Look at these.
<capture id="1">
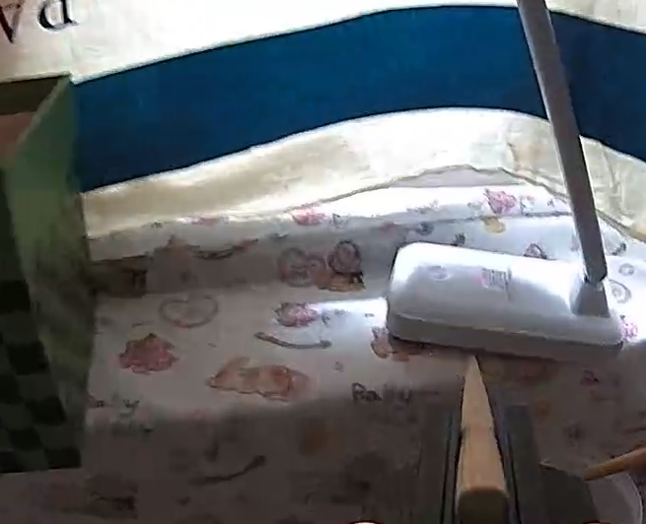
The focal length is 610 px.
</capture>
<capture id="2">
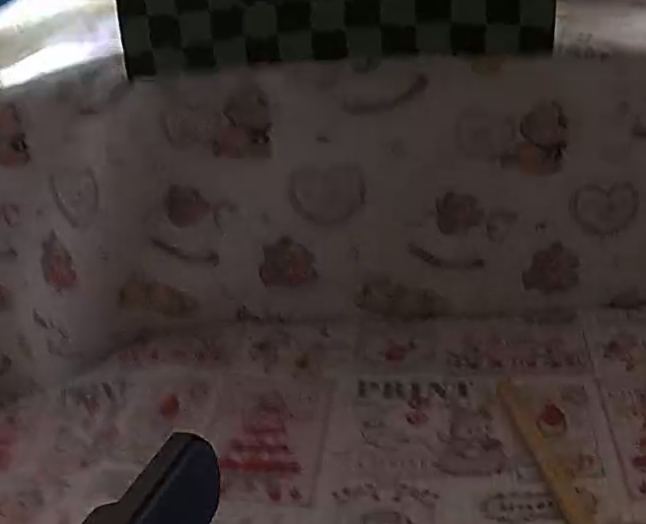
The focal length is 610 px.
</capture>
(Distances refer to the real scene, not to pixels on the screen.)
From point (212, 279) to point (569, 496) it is 19.9 centimetres.
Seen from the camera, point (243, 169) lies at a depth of 27.7 centimetres.
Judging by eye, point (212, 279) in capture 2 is 31.0 centimetres from the camera.
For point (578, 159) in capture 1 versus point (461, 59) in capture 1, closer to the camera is point (578, 159) in capture 1.
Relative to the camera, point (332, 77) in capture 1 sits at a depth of 32.5 centimetres.
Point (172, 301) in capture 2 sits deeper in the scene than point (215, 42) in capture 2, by 9.3 centimetres.
